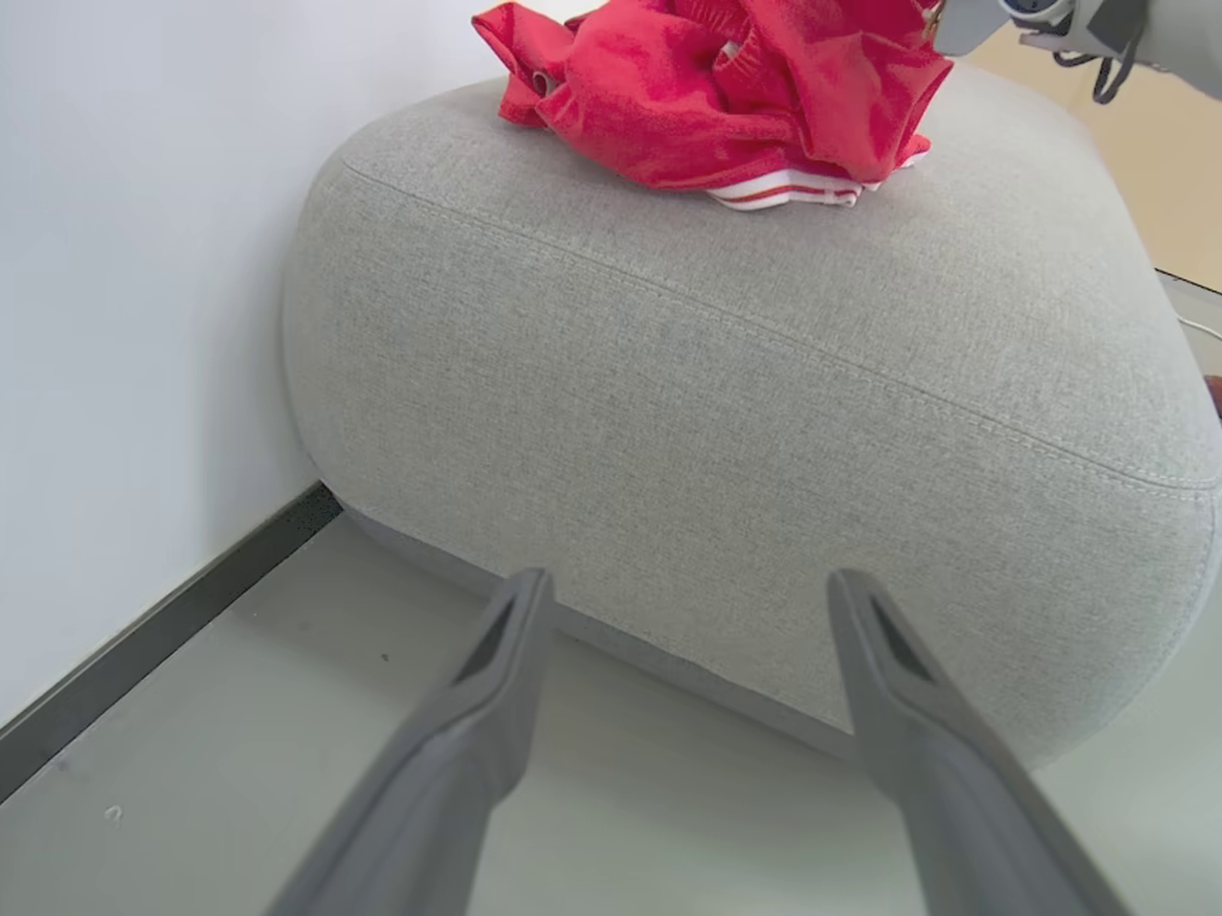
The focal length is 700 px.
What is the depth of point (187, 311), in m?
0.399
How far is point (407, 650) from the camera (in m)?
0.521
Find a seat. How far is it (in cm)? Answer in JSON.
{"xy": [720, 427], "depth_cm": 34.4}
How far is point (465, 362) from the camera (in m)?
0.367
